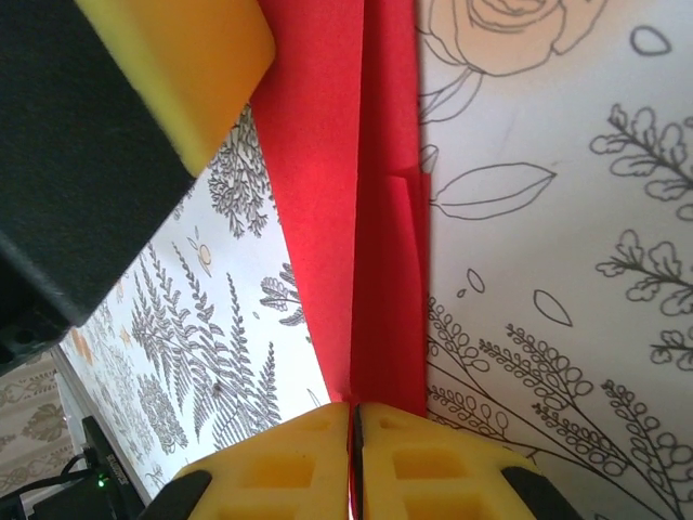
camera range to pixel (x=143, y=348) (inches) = 9.4
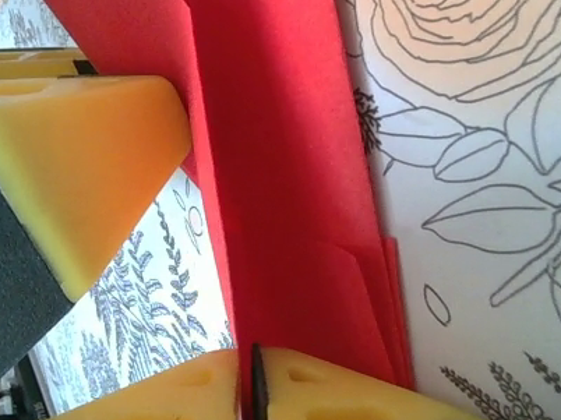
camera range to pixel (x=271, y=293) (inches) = 3.8
